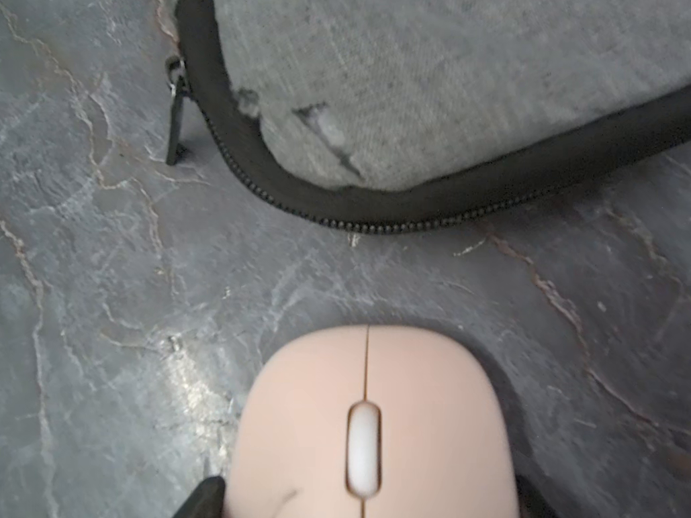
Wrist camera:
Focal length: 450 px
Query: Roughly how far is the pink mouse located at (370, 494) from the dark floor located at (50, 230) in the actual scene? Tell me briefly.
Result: They're about 11.4 cm apart.
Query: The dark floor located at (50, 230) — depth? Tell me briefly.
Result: It's 13.5 cm away.
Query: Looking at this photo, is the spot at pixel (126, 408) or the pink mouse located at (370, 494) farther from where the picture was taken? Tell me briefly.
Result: The spot at pixel (126, 408) is deeper.
